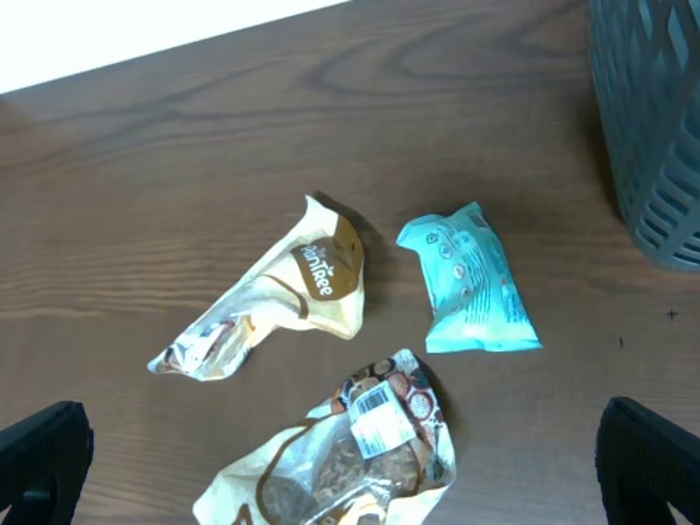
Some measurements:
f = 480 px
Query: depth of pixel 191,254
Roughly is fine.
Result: Around 478 millimeters.
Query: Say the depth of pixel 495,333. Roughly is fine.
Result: I'd estimate 347 millimeters.
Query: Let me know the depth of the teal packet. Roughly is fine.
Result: 357 millimeters or so.
